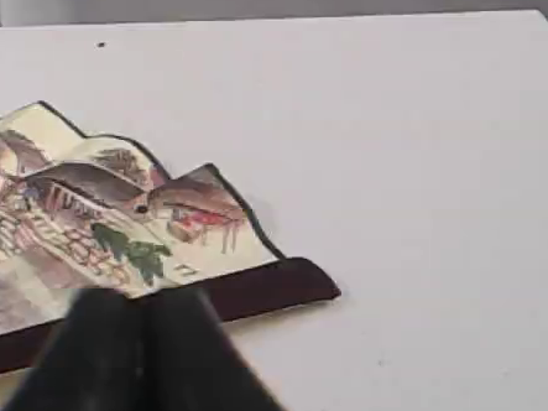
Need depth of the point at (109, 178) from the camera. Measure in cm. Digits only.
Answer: 52
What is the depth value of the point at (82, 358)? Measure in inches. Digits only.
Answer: 4
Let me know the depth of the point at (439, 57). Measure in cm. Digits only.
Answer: 65
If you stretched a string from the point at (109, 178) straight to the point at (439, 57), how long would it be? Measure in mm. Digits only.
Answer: 231
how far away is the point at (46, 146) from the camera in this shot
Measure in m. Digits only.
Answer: 0.54
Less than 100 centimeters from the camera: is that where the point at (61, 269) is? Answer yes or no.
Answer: Yes.
